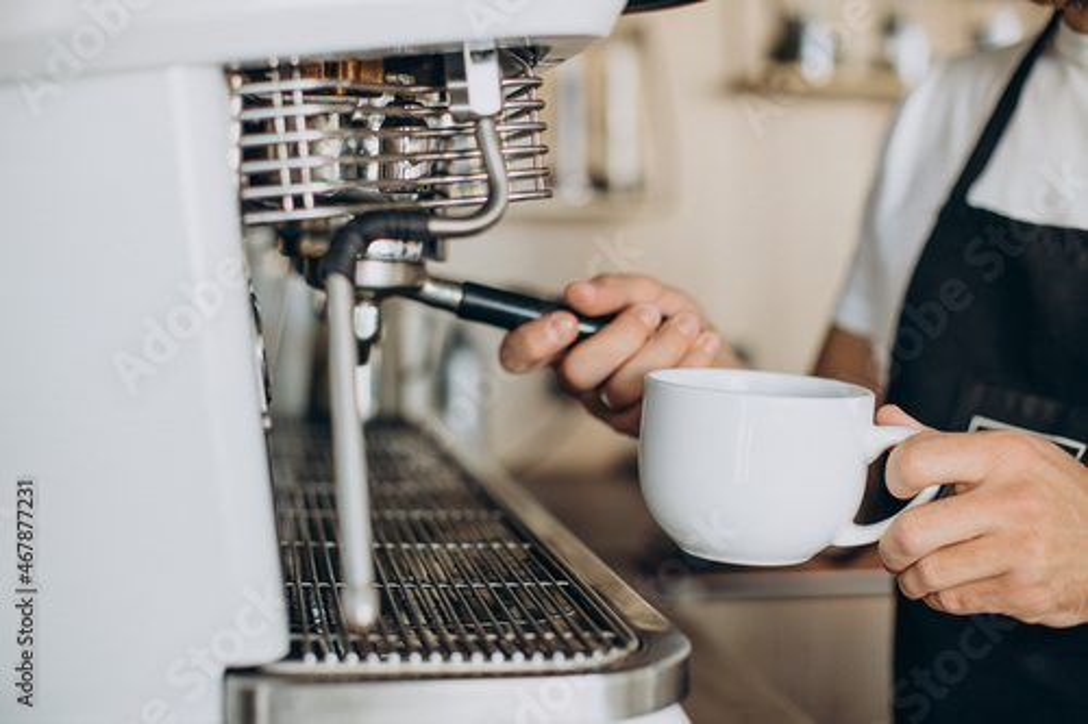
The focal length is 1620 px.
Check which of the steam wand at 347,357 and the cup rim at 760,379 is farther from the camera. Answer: cup rim
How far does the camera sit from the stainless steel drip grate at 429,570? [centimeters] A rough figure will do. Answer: 84
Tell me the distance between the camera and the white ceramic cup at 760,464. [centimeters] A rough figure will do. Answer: 73
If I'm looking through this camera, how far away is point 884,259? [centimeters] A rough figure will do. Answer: 125
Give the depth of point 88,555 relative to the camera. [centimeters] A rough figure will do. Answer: 71
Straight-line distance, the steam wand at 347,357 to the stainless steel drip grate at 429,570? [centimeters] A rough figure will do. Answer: 21
